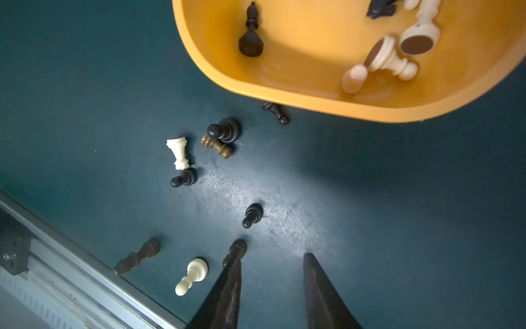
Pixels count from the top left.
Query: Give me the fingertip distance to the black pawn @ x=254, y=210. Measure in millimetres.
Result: It measures 80 millimetres.
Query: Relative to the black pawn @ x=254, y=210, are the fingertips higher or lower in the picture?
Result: In the picture, the fingertips appear lower than the black pawn @ x=254, y=210.
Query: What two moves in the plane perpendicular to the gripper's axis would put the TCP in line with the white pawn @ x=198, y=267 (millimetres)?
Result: The gripper should go 72 millimetres left and 93 millimetres down.
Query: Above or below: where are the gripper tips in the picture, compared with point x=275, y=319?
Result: In the picture, the gripper tips are above point x=275, y=319.
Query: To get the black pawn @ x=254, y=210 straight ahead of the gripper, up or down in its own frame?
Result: To aim directly at the black pawn @ x=254, y=210, the end effector must shift, in its own frame, down.
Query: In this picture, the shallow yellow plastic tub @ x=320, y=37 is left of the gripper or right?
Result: Easy: right.
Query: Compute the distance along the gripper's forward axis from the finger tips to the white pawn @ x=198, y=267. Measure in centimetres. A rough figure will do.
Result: The white pawn @ x=198, y=267: 6 centimetres.
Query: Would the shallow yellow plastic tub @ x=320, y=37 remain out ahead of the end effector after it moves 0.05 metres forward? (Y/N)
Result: Y
